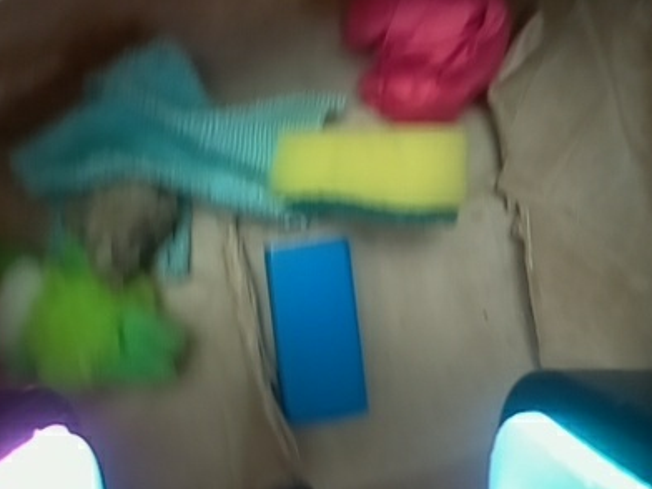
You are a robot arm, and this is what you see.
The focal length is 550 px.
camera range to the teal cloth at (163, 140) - 0.169 m
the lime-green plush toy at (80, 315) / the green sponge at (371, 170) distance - 0.102 m
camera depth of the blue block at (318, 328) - 0.191 m
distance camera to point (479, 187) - 0.212 m
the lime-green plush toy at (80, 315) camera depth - 0.170 m
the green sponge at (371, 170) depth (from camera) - 0.163 m
